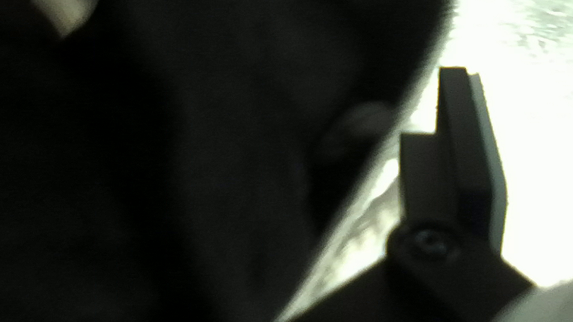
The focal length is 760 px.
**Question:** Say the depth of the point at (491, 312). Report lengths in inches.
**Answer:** ~3.5 inches

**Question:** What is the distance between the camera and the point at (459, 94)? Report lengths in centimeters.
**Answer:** ~12.7 centimeters

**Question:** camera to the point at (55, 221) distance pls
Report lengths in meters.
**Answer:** ~0.310 meters

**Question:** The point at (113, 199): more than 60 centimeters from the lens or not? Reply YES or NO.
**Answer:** NO

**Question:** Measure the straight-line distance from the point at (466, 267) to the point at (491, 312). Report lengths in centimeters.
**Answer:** ~0.9 centimeters

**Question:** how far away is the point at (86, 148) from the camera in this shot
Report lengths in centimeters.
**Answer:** ~31.7 centimeters

